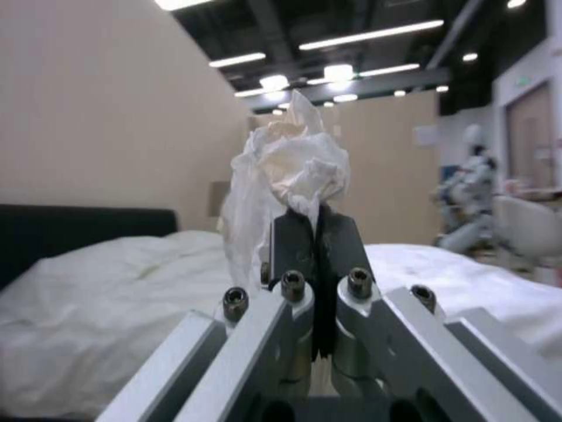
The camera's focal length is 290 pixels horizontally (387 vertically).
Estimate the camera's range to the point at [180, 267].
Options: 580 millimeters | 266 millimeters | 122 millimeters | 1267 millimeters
1267 millimeters
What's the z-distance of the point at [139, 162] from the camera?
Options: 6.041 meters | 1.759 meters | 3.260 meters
1.759 meters
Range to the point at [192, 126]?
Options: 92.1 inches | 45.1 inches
92.1 inches
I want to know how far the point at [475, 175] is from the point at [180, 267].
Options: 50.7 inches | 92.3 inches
92.3 inches
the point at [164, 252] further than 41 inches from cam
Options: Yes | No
Yes
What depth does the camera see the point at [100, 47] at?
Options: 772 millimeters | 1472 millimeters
1472 millimeters
